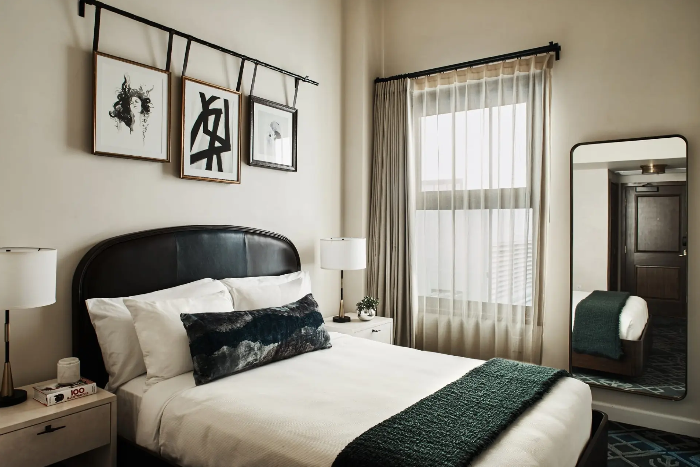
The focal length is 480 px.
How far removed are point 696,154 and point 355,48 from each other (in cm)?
258

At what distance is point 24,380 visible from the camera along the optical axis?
84.4 inches

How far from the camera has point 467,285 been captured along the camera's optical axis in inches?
144

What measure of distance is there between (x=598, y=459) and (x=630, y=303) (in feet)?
4.29

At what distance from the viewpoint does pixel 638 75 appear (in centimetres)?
306

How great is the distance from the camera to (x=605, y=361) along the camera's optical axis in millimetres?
3138

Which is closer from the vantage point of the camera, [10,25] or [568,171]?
[10,25]

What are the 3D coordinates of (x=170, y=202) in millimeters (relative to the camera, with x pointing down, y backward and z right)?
(-177, -2714, -1025)

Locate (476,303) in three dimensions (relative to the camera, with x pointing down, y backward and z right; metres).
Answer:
(0.54, -3.64, 0.97)

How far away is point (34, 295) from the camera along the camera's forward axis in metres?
1.83

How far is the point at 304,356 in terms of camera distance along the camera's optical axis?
99.8 inches

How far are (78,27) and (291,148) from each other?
1526 mm

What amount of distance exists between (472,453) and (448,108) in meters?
2.89

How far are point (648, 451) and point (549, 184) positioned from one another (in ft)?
5.71

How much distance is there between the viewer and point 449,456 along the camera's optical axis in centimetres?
145

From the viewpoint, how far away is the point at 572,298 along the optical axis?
128 inches

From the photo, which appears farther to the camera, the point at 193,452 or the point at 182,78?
the point at 182,78

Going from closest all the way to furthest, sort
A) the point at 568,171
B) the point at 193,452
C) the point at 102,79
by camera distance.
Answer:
1. the point at 193,452
2. the point at 102,79
3. the point at 568,171

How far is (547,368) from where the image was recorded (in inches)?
92.6

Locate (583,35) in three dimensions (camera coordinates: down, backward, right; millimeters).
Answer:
(-1358, -3254, 1599)

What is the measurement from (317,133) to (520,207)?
1.64 metres

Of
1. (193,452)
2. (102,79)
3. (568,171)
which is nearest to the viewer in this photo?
(193,452)
